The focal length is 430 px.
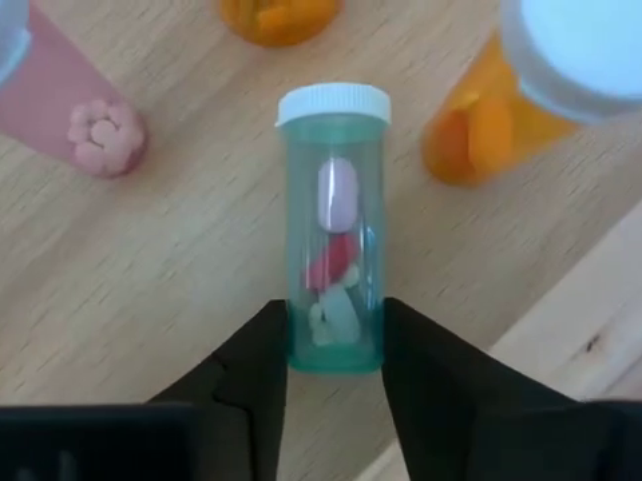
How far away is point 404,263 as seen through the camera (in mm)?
113

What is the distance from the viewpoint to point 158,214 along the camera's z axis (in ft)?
0.368

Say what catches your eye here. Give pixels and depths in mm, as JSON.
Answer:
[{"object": "pale green bottle", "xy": [333, 227], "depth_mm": 100}]

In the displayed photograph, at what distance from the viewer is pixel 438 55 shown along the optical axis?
11.8 cm

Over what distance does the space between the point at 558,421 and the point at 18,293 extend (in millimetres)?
123

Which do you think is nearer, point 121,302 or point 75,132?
point 75,132

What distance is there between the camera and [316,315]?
0.101m

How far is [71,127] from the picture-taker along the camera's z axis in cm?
8.5

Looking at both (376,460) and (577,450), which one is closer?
(577,450)

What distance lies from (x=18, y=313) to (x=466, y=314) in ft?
0.384

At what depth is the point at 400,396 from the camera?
0.288ft

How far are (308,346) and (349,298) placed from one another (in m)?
0.015

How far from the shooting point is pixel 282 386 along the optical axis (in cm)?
8.9

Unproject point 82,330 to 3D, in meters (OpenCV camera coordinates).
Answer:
(-0.063, 0.024, 0.109)

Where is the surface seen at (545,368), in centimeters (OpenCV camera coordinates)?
(12.8, 7.4, 25.6)

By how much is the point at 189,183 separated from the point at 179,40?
0.040 metres

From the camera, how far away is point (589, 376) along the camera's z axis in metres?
0.256

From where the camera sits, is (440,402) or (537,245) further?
(537,245)
